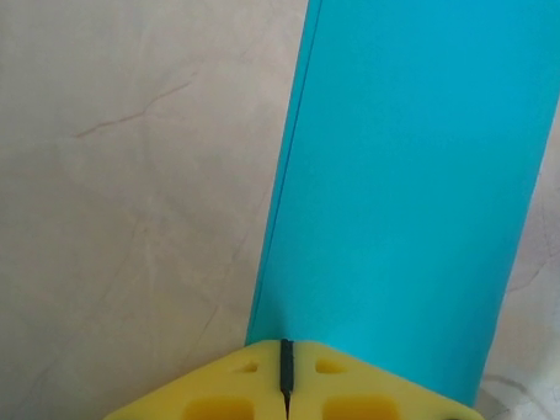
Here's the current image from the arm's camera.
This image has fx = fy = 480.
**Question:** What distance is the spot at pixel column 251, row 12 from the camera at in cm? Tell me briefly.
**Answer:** About 6.9 cm.

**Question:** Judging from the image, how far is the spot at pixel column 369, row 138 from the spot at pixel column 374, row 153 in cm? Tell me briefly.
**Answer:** Looks like 0.4 cm.

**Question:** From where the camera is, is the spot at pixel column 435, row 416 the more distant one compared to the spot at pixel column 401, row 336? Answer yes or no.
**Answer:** no

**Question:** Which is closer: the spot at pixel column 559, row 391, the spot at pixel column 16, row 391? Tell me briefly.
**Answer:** Closer: the spot at pixel column 16, row 391

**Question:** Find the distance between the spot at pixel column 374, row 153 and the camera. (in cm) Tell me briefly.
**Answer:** 9.5 cm or so.

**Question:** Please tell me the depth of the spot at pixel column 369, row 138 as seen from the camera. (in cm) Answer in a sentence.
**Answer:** I'd say 9.3 cm.

